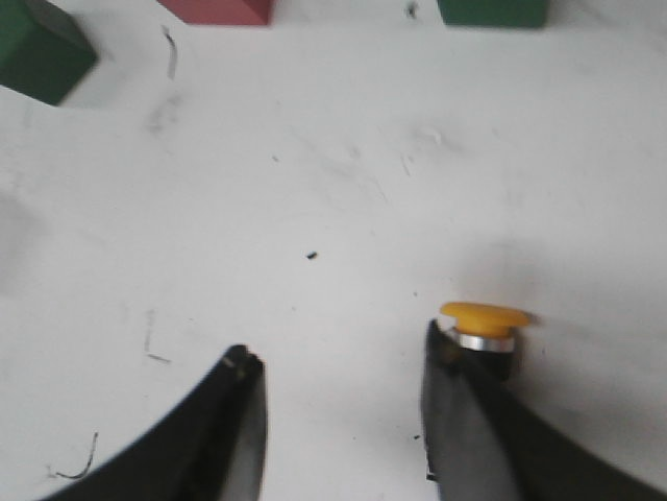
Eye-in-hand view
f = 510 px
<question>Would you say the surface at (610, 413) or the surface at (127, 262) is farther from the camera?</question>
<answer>The surface at (127, 262)</answer>
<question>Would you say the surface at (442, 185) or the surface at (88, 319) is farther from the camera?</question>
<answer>The surface at (88, 319)</answer>
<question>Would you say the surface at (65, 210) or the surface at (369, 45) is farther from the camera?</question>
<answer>The surface at (65, 210)</answer>
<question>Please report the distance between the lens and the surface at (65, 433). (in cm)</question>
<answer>32.4 centimeters</answer>
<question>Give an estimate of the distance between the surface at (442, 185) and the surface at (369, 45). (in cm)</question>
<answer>8.9 centimeters</answer>
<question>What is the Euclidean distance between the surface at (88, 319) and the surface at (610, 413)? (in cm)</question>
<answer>29.6 centimeters</answer>
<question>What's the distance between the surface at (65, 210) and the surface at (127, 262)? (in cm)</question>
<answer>6.4 centimeters</answer>
